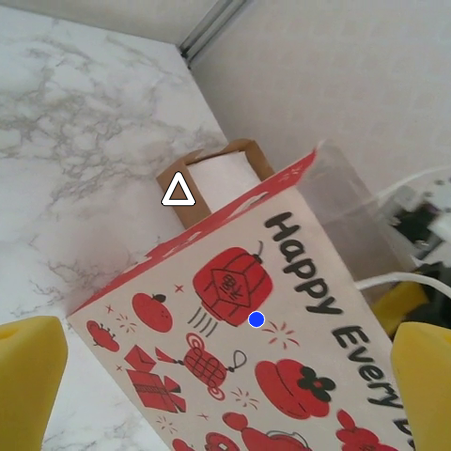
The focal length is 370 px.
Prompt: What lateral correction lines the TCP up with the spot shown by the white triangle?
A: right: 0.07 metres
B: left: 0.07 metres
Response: B

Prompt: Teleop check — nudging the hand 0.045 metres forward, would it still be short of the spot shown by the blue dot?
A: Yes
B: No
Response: A

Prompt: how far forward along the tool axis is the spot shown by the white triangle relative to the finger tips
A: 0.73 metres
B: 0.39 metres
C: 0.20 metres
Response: B

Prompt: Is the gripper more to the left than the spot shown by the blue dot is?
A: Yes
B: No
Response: A

